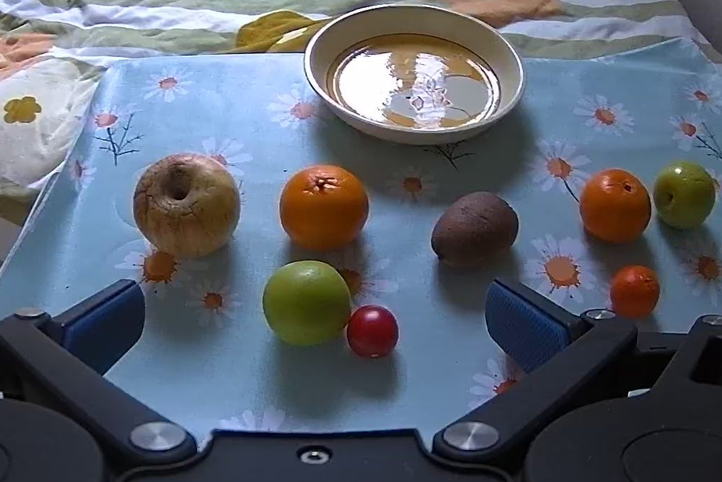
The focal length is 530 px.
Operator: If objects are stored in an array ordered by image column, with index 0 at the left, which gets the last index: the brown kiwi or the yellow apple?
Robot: The brown kiwi
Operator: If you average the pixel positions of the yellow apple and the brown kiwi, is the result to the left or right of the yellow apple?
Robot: Right
